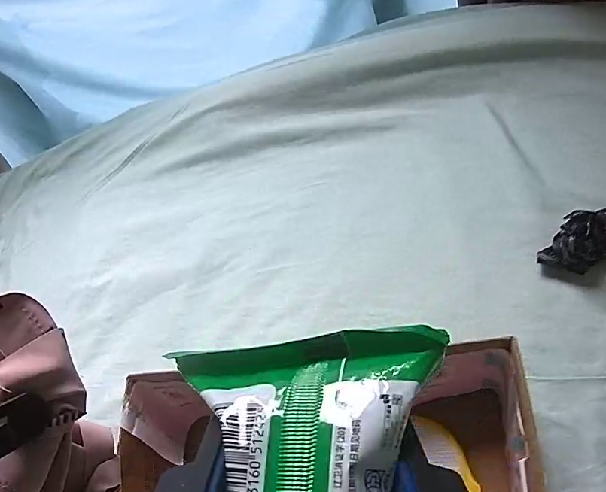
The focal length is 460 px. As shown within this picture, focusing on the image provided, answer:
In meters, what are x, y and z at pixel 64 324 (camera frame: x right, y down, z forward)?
(-0.315, 0.095, 0.546)

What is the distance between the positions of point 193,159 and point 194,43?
422 millimetres

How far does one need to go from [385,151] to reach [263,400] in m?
0.475

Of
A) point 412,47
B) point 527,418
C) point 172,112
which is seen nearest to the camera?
point 527,418

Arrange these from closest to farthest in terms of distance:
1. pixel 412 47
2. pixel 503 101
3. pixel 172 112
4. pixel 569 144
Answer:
pixel 569 144, pixel 503 101, pixel 412 47, pixel 172 112

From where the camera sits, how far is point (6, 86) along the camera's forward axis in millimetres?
917

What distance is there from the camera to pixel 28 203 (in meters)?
0.756

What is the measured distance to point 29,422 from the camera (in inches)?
6.06

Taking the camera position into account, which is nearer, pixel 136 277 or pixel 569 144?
pixel 569 144

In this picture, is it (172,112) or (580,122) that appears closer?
(580,122)

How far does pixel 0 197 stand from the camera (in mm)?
808

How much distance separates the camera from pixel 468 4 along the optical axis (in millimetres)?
680

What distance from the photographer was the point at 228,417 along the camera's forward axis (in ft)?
0.317

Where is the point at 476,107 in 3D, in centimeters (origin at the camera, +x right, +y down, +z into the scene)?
(21.3, -17.8, 53.0)

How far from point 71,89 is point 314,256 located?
2.731 ft

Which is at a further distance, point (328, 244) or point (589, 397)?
point (328, 244)

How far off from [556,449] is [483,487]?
0.226 feet

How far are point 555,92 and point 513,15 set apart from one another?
14.7cm

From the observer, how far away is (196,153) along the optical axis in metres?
0.625

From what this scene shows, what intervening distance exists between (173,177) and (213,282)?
0.654ft

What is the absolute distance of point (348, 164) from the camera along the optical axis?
1.780 ft

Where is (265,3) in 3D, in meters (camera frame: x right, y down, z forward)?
(-0.074, -0.492, 0.838)

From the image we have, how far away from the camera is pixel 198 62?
935 millimetres
